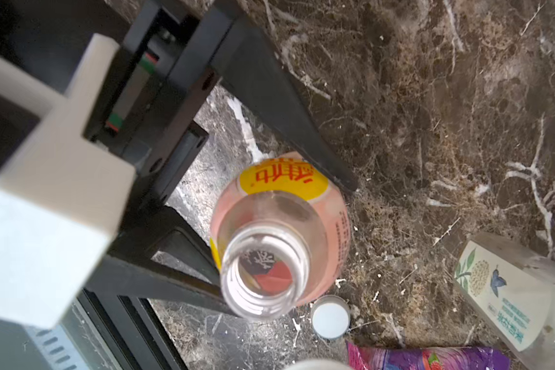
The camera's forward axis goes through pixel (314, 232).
I need the 3D location of the pink bottle in the camera's coordinate frame (x right, y down, z forward). What is it in millimeters? -15, -2, 125
Estimate the camera-relative 3D coordinates of the yellow-red label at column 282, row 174. Units: millimeters. Axes: x right, y down, z forward. -15, -22, 139
